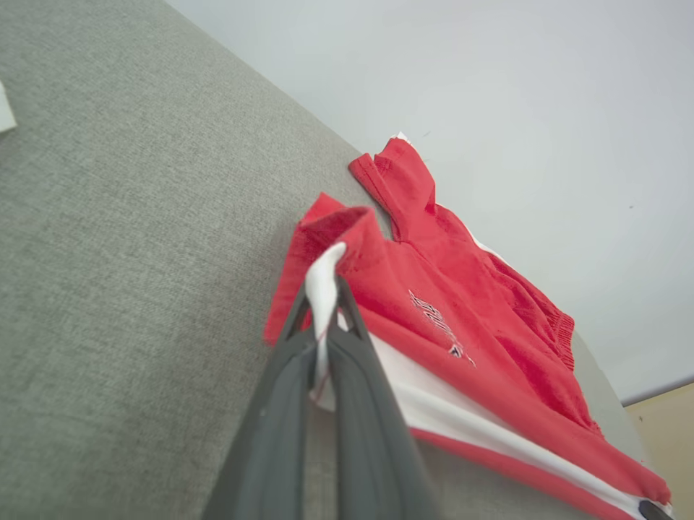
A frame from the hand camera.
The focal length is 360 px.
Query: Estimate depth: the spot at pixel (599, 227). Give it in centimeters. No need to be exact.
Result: The spot at pixel (599, 227) sits about 71 centimeters away.
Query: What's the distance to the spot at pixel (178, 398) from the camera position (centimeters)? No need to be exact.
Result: Approximately 11 centimeters.
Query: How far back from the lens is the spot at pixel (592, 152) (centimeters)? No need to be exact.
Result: It's 60 centimeters away.
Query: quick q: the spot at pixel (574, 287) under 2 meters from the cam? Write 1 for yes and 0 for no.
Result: 1
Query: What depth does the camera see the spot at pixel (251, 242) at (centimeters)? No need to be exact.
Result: It's about 16 centimeters away.
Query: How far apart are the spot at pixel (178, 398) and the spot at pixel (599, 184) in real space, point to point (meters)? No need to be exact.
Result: ~0.75 meters
